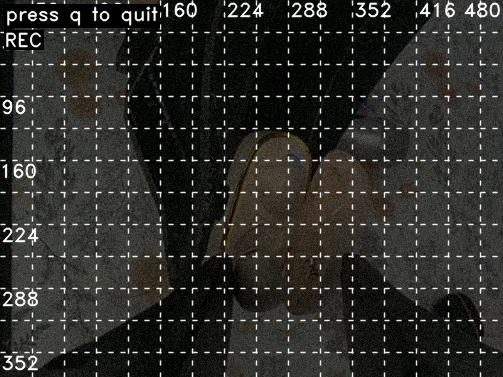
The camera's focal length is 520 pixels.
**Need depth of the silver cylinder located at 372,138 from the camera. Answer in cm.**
Roughly 51.0 cm.

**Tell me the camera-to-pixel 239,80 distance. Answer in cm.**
16.7 cm from the camera.

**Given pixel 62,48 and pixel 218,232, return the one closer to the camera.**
Pixel 218,232, by the look of it.

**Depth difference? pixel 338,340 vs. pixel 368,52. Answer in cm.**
It's 29.6 cm farther away.

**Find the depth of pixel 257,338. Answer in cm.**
It's about 46.1 cm away.

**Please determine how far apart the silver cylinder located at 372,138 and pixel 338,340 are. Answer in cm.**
I get 19.9 cm.

